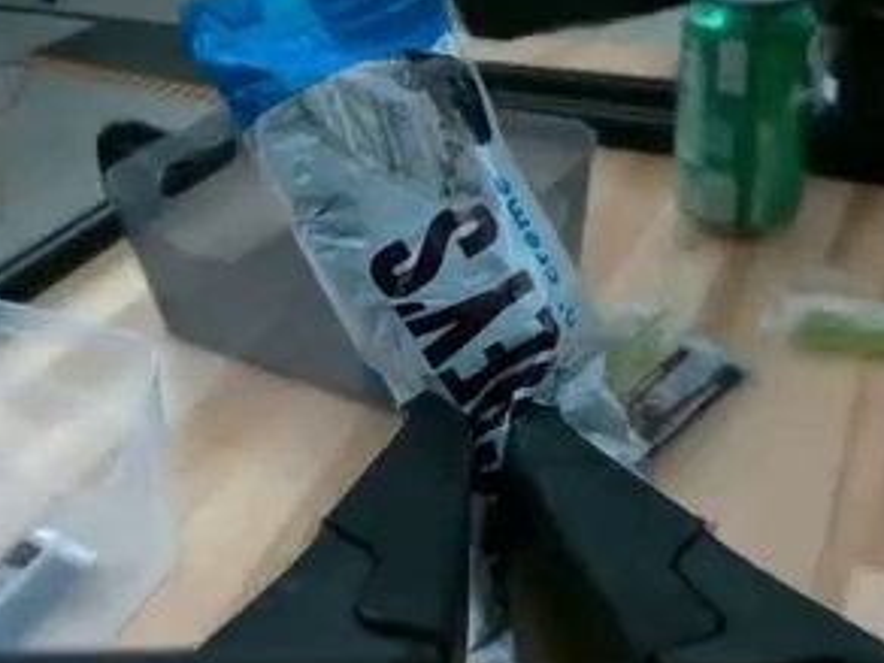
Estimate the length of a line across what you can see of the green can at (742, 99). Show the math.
True size ≈ 6.6 cm
Endpoints: (675, 95), (817, 104)
Apparent size = √((817 − 675)² + (104 − 95)²) = 142 px
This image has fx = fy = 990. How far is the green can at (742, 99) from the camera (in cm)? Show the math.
Distance from the camera = focal length × true size ÷ apparent size = 990 × 6.6 ÷ 142 = 46.0 cm
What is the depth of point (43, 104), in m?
3.23
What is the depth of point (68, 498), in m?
0.38
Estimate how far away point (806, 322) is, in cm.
42.8
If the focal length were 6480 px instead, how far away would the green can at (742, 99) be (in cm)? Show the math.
Distance from the camera = focal length × true size ÷ apparent size = 6480 × 6.6 ÷ 142 = 301.2 cm
